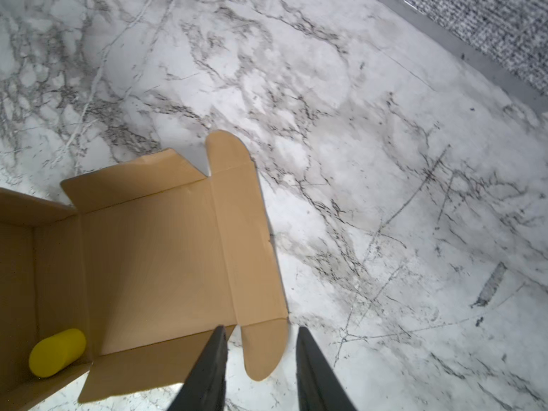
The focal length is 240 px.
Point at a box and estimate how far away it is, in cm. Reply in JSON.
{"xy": [152, 258], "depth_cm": 25.0}
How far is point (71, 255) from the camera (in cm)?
26.1
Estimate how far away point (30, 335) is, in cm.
24.0
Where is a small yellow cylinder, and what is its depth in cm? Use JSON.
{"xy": [56, 352], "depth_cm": 22.3}
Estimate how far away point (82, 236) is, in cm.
26.3
